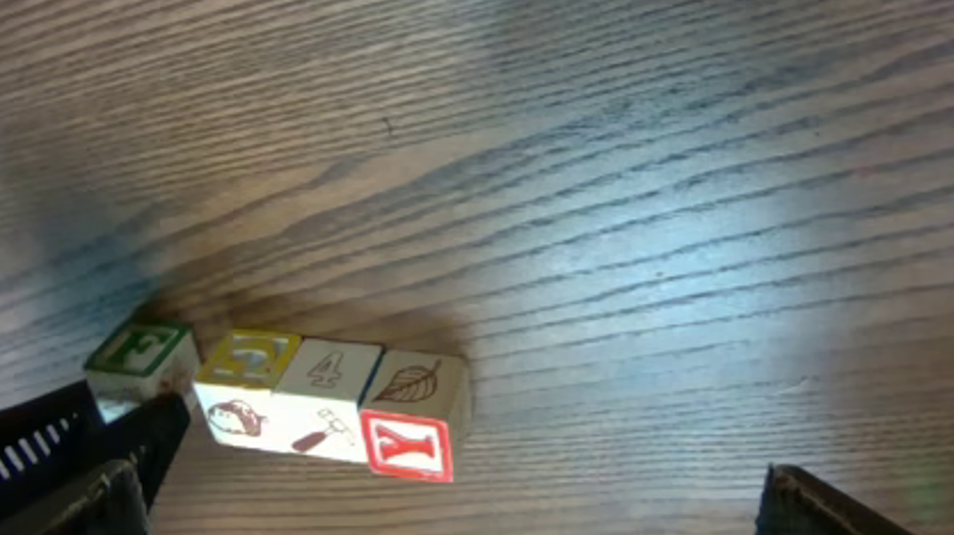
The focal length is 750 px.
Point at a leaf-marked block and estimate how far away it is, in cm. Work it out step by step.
Pixel: (419, 394)
Endpoints: (408, 476), (423, 355)
Size in the image = sqrt((423 - 408)^2 + (476 - 355)^2) = 122 px
Real size: about 4.0 cm
Distance = focal length * real size / size in the image = 750 * 4.0 / 122 = 24.6 cm
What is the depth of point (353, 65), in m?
0.207
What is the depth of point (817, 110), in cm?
18.2
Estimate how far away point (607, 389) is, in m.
0.248
